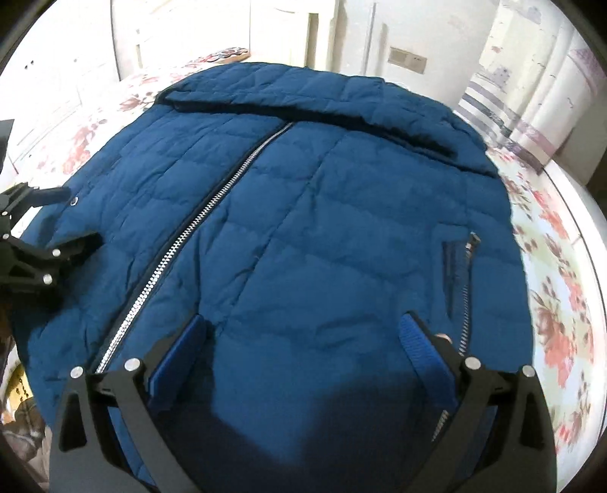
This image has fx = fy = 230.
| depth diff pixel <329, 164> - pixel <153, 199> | 3.0 cm |
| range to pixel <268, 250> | 13.2 cm |
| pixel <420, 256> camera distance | 13.6 cm |
